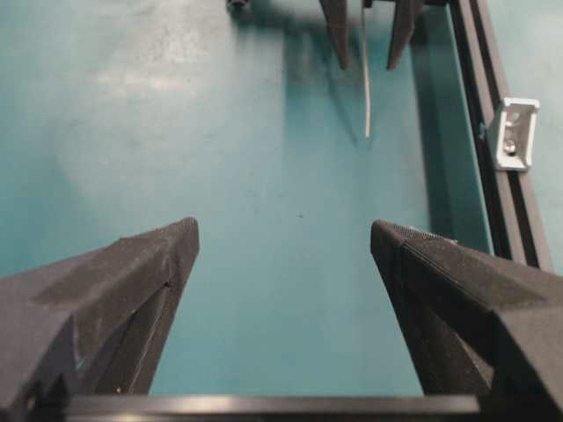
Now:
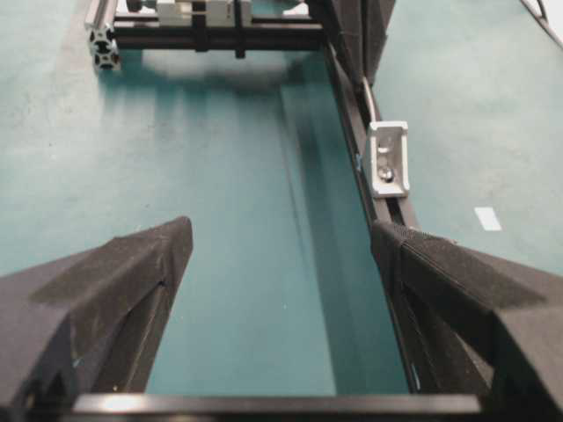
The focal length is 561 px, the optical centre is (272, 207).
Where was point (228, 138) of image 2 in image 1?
[351, 89]
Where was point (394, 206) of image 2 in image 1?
[514, 179]
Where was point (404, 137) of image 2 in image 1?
[534, 115]
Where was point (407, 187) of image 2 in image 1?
[529, 162]
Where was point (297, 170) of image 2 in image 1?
[416, 128]
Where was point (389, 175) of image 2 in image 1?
[512, 149]
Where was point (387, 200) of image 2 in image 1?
[508, 172]
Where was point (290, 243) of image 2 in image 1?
[405, 199]
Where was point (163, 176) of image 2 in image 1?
[290, 121]
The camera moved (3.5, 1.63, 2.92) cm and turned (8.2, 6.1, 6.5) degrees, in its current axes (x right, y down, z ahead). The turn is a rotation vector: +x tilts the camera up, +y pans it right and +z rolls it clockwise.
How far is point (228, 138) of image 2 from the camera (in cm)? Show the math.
In image 1: (351, 89)
Lens distortion: small
Without the rotation = (351, 89) rotated by (-8.2, -6.1, -6.5) degrees = (281, 167)
Disparity in x = 281 - 228 = 53 px
Pixels from centre = 281 - 272 = 9 px
Depth = (focal length * move right - pixels from centre * move ahead) / disparity = (561 * 3.5 - 9 * 2.92) / 53 = (1963.5 - 26.28) / 53 = 1937.22 / 53 = 36.6 cm
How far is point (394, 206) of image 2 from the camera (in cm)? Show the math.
In image 1: (514, 179)
Lens distortion: small
Without the rotation = (514, 179) rotated by (-8.2, -6.1, -6.5) degrees = (446, 236)
Disparity in x = 446 - 394 = 52 px
Pixels from centre = 446 - 272 = 174 px
Depth = (focal length * move right - pixels from centre * move ahead) / disparity = (561 * 3.5 - 174 * 2.92) / 52 = (1963.5 - 508.08) / 52 = 1455.42 / 52 = 28.0 cm
